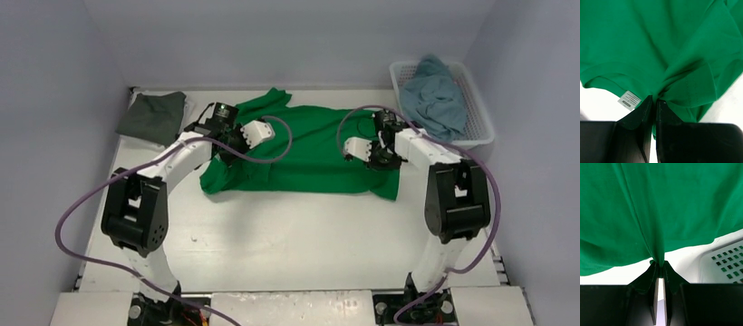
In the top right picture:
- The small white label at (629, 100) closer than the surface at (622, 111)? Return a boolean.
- True
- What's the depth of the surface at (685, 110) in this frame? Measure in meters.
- Approximately 0.156 meters
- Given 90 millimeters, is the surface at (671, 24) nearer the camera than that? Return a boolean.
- False
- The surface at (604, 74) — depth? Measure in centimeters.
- Approximately 24.8 centimeters
